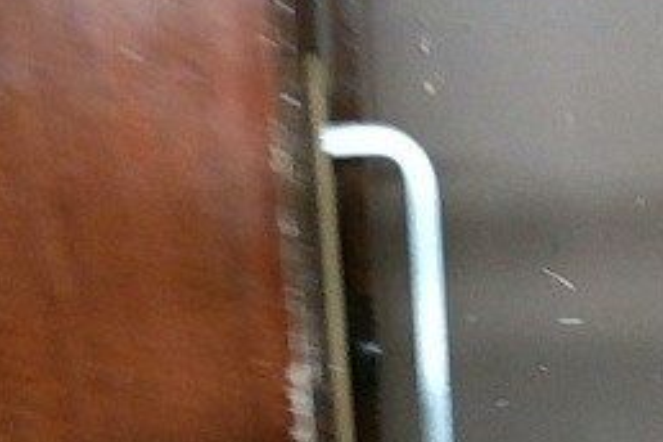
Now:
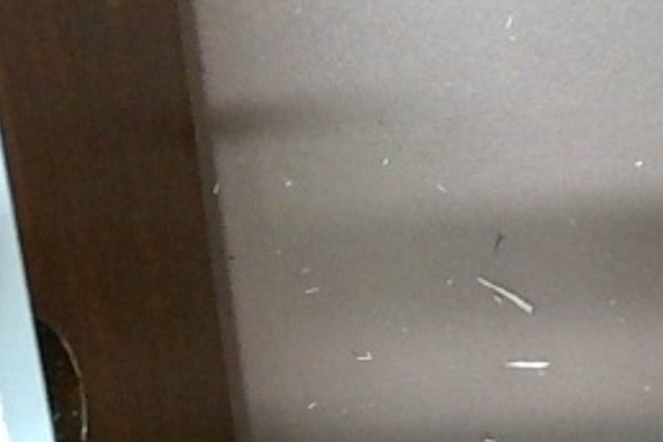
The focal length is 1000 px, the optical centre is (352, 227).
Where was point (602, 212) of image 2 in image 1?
[618, 229]
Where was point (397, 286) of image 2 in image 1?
[492, 273]
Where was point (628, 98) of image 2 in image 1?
[636, 163]
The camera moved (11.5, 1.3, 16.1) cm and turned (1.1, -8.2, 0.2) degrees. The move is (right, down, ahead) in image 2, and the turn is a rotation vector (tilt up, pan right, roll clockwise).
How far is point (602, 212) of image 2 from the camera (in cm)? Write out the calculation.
Same point in image 1: (618, 229)
Lens distortion: small
With the camera's turn undone = (618, 229) rotated by (-1.1, 8.2, -0.2) degrees = (779, 248)
Shift in x = 779 - 602 = 177 px
Pixels from centre = 779 - 352 = 427 px
Depth = (focal length × move right - pixels from centre × move ahead) / shift = (1000 × 11.5 - 427 × 16.1) / 177 = (11500 - 6874.7) / 177 = 4625.3 / 177 = 26.1 cm
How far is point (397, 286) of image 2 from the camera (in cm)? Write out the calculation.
Same point in image 1: (492, 273)
Lens distortion: small
With the camera's turn undone = (492, 273) rotated by (-1.1, 8.2, -0.2) degrees = (642, 293)
Shift in x = 642 - 397 = 245 px
Pixels from centre = 642 - 352 = 290 px
Depth = (focal length × move right - pixels from centre × move ahead) / shift = (1000 × 11.5 - 290 × 16.1) / 245 = (11500 - 4669) / 245 = 6831 / 245 = 27.9 cm
